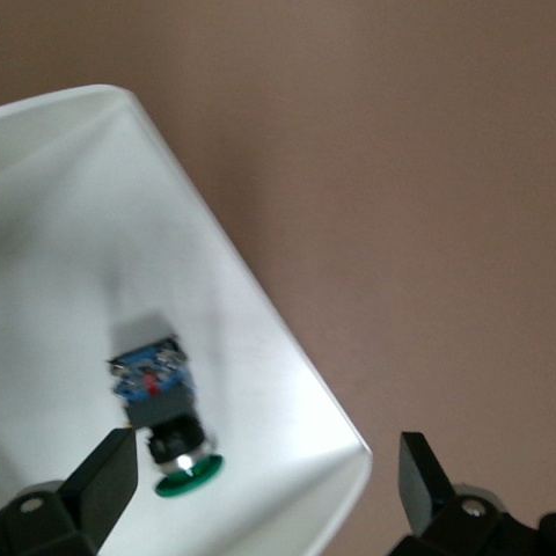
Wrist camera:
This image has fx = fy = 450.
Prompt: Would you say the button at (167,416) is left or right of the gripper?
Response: left

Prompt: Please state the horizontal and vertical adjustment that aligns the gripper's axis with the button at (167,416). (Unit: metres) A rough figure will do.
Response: 0.06 left and 0.03 down

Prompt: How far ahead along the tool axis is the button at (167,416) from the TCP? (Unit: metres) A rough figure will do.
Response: 0.09

